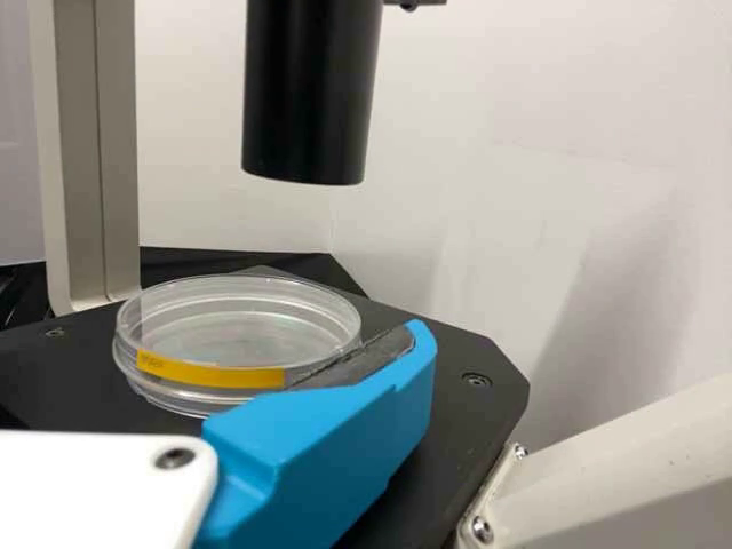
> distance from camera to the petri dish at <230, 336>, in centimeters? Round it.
That's 21 cm.
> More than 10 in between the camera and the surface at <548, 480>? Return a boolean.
false
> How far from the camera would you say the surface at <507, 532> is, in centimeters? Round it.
About 15 cm.
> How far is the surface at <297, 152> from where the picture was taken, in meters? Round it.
0.17 m or so.
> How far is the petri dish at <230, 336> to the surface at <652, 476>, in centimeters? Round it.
About 15 cm.
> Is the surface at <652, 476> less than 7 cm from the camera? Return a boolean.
false
